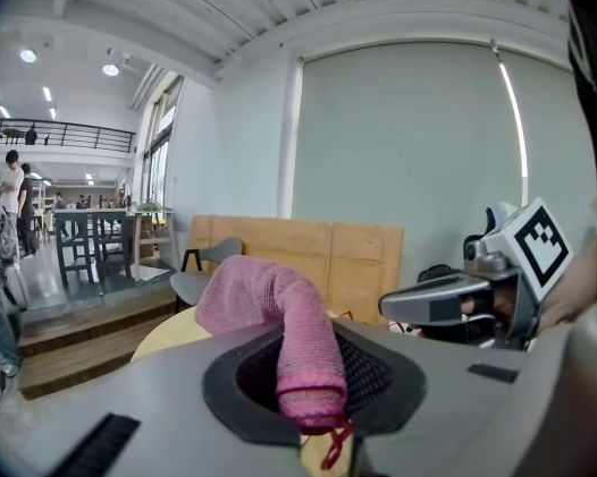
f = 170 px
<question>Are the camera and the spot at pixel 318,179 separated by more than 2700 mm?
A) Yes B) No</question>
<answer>B) No</answer>
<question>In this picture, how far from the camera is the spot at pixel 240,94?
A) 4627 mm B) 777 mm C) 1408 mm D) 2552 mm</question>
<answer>C) 1408 mm</answer>
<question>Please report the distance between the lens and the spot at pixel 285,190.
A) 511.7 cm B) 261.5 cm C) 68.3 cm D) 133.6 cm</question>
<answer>D) 133.6 cm</answer>
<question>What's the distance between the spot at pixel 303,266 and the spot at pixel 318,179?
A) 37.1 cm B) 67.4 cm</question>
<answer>B) 67.4 cm</answer>
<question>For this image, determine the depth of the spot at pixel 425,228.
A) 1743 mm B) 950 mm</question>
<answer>B) 950 mm</answer>
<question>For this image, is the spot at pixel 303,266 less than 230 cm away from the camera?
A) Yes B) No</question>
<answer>A) Yes</answer>
